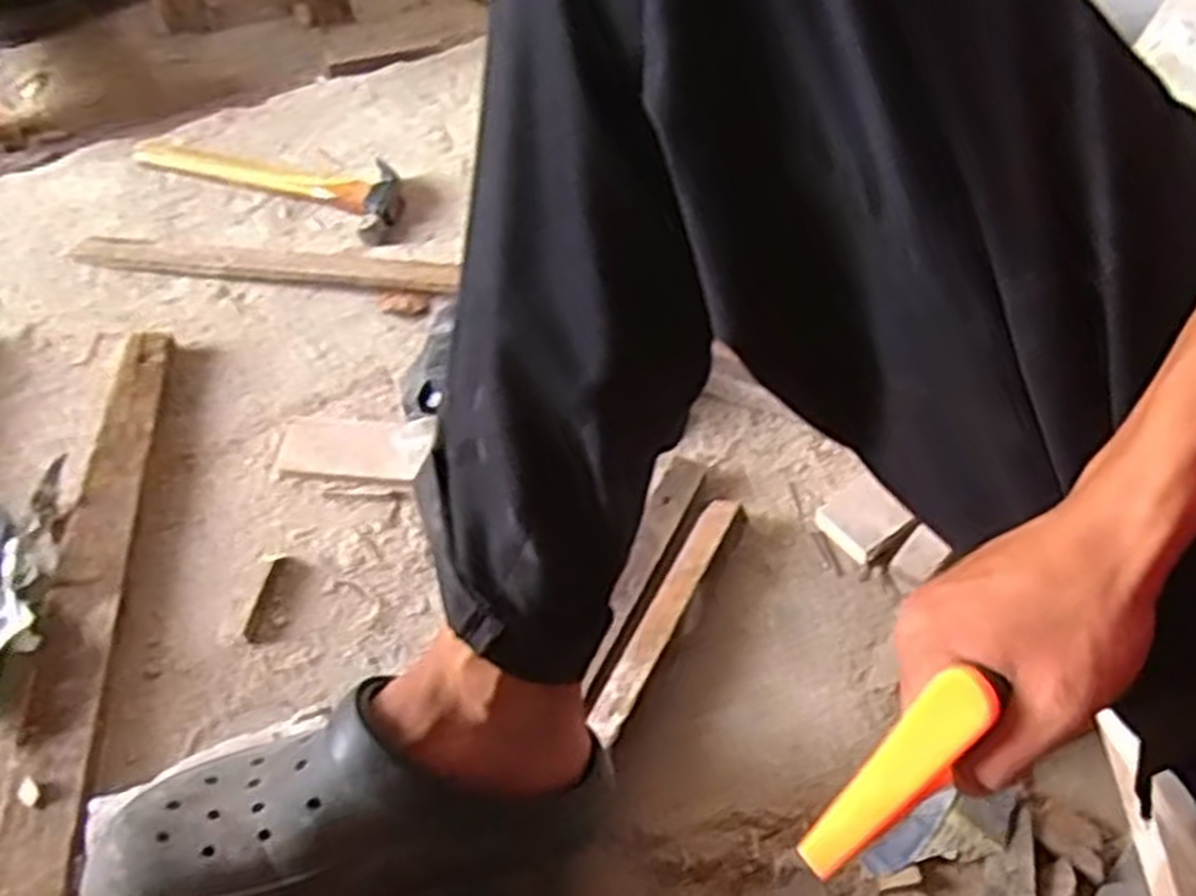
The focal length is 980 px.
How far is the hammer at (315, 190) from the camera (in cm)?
97.5
